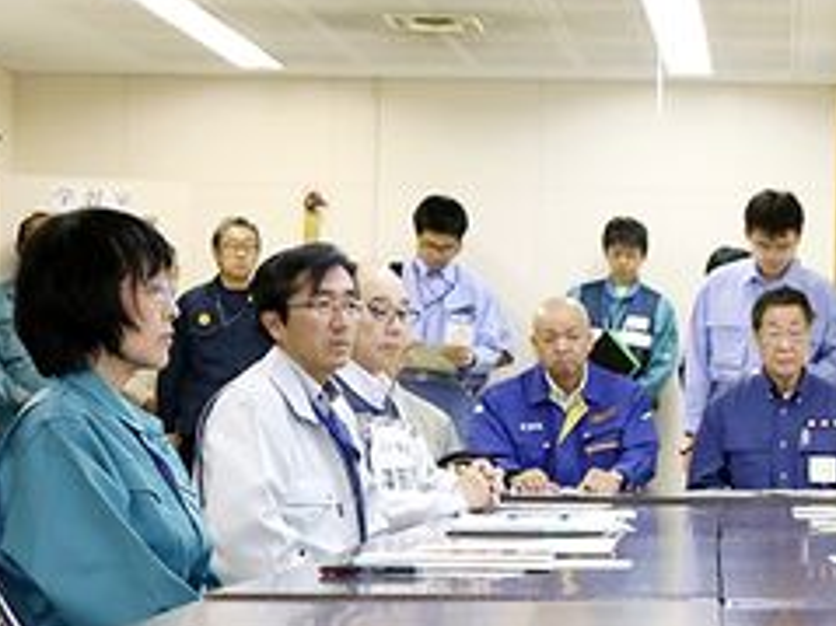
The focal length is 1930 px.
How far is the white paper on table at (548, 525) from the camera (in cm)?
410.2
